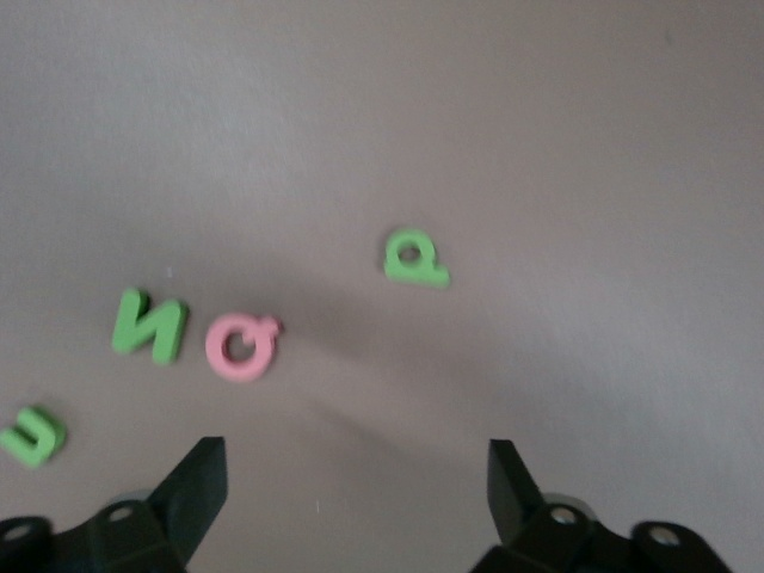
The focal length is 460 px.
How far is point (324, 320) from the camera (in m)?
0.239
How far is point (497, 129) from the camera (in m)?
0.230
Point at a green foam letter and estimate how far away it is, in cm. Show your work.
Pixel: (162, 325)
Edges: (117, 318), (182, 335)
Apparent size = sqrt((182 - 117)^2 + (335 - 318)^2) = 67 px
Physical size: about 3.2 cm
Depth = focal length * physical size / apparent size = 460 * 3.2 / 67 = 22.0 cm
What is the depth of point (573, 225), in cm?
23.7
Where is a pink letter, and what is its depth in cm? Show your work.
Pixel: (258, 331)
Edges: (205, 344), (274, 351)
Apparent size = sqrt((274 - 205)^2 + (351 - 344)^2) = 69 px
Physical size: about 3.5 cm
Depth = focal length * physical size / apparent size = 460 * 3.5 / 69 = 23.3 cm
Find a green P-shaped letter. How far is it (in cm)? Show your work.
Pixel: (423, 269)
Edges: (415, 283), (423, 232)
Apparent size = sqrt((423 - 415)^2 + (283 - 232)^2) = 52 px
Physical size: about 2.5 cm
Depth = focal length * physical size / apparent size = 460 * 2.5 / 52 = 22.1 cm
